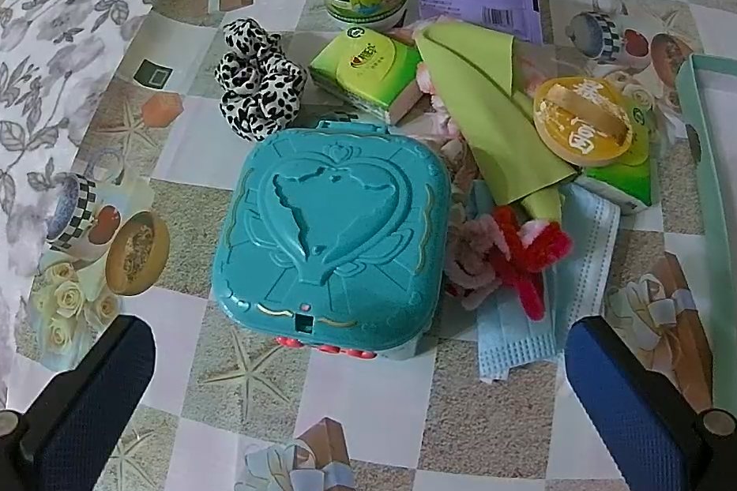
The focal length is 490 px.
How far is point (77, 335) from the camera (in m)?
0.241
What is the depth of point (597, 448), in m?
0.187
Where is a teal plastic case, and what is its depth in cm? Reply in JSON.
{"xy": [331, 231], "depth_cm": 16.6}
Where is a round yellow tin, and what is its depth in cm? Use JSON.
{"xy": [584, 120], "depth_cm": 21.0}
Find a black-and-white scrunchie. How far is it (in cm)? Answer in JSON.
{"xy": [254, 84], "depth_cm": 29.0}
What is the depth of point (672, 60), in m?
0.287
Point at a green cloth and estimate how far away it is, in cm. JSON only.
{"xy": [490, 111], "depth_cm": 22.2}
